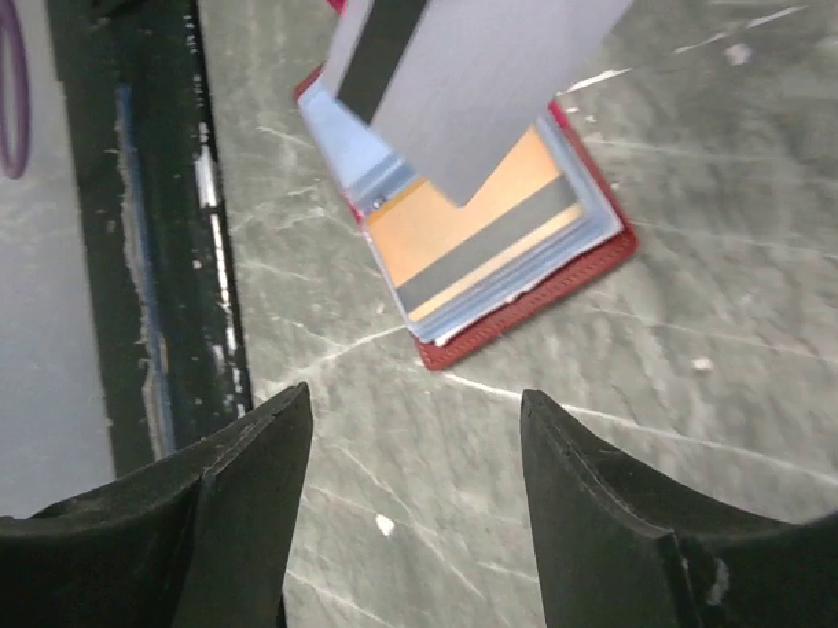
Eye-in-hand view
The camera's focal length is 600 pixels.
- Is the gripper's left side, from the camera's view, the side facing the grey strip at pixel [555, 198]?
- No.
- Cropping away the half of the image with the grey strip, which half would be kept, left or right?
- Left.
